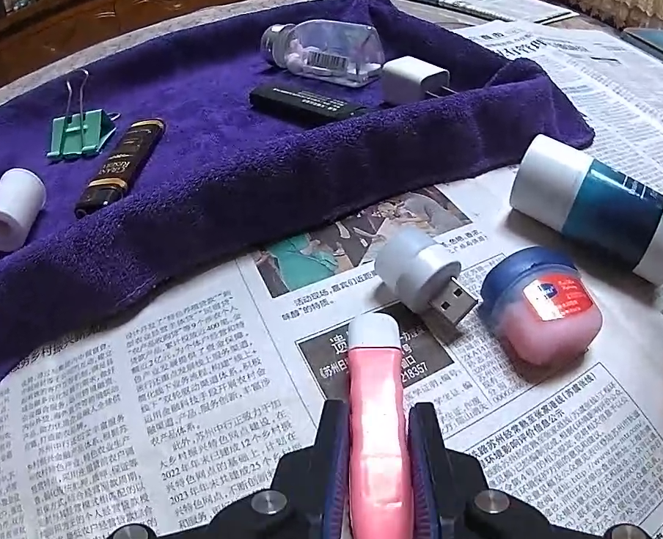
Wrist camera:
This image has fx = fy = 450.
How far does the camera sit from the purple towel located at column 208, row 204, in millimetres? About 157 millimetres
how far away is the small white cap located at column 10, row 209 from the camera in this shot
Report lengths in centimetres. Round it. About 17 centimetres
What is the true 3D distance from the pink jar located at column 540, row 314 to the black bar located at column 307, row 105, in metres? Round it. About 0.16 metres
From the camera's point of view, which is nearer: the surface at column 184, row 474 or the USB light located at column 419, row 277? The surface at column 184, row 474
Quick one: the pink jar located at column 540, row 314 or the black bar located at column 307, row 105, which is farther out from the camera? The black bar
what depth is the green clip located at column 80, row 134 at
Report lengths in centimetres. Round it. About 23 centimetres
